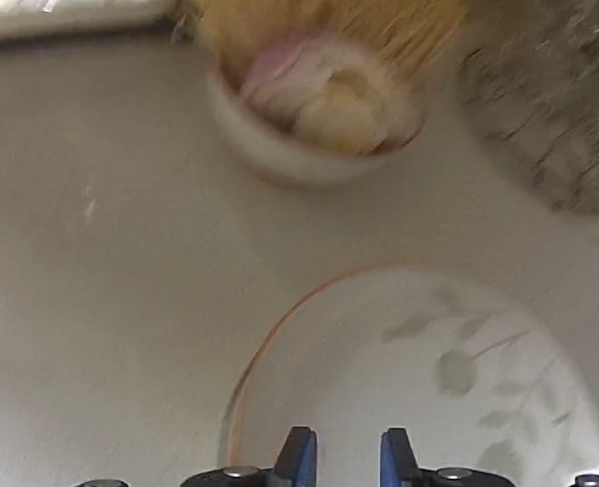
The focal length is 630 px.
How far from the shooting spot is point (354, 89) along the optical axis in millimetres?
279

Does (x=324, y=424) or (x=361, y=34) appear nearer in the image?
(x=324, y=424)

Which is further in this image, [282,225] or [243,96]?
[282,225]

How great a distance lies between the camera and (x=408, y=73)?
0.966ft

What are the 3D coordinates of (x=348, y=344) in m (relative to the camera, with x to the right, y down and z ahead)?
(0.022, 0.046, 0.286)

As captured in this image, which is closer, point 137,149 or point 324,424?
point 324,424

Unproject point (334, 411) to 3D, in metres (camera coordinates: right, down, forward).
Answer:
(0.016, 0.078, 0.285)

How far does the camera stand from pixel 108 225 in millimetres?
307

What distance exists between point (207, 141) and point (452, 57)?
23.4cm

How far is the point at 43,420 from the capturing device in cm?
24.9

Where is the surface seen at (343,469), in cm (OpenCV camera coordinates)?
(1.9, 10.3, 27.3)

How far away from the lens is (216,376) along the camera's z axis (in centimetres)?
28.5

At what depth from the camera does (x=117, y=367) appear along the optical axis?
272 millimetres

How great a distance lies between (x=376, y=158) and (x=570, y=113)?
0.548 ft

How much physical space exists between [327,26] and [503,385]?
0.656 feet

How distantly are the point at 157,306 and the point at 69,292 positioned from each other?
0.140 ft

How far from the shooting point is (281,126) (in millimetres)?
290

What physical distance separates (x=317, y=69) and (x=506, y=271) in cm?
18.8

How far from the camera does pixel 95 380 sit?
266mm

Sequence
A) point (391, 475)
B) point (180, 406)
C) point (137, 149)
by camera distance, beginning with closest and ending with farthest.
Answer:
1. point (391, 475)
2. point (180, 406)
3. point (137, 149)

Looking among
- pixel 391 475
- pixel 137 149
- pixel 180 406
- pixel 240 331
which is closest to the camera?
pixel 391 475

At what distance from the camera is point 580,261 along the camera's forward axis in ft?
1.344

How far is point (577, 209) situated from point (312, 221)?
0.220m
